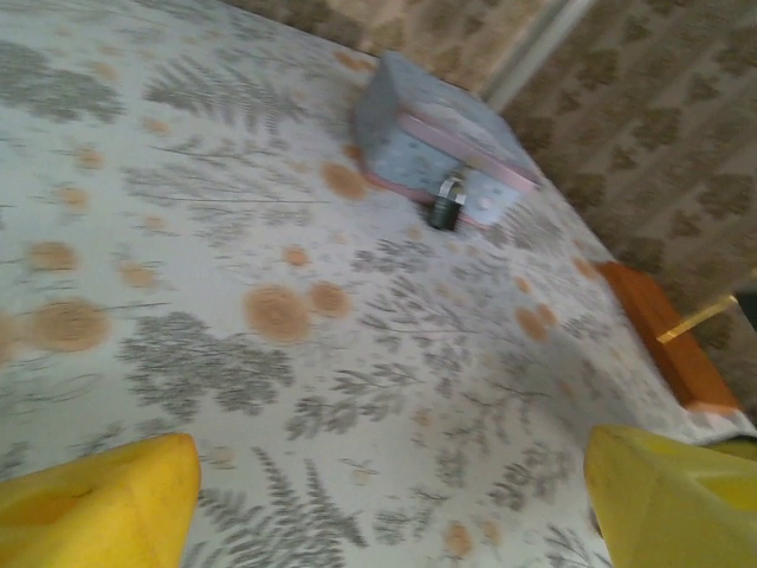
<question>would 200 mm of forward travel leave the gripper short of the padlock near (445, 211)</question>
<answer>yes</answer>
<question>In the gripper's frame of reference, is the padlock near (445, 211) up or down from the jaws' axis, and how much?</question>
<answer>down 57 mm</answer>
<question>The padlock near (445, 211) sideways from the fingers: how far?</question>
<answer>right 56 mm</answer>
